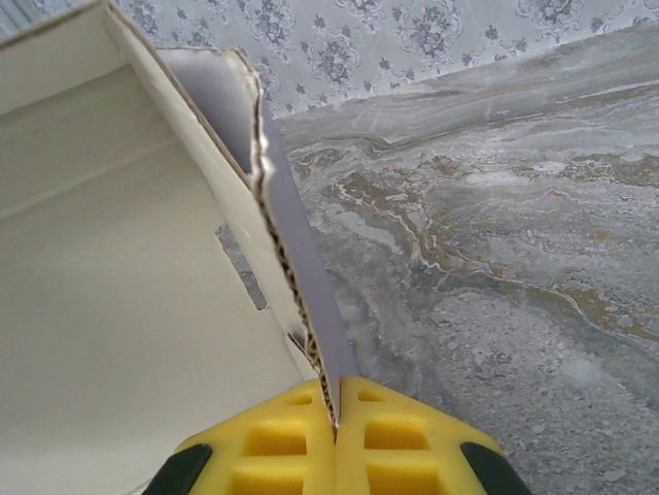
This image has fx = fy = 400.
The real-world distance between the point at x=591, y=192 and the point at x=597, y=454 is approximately 13.6 cm.
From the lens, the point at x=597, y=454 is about 12.5 cm away.
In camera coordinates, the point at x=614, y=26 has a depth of 36.0 cm.
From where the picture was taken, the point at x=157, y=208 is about 10.2 cm away.
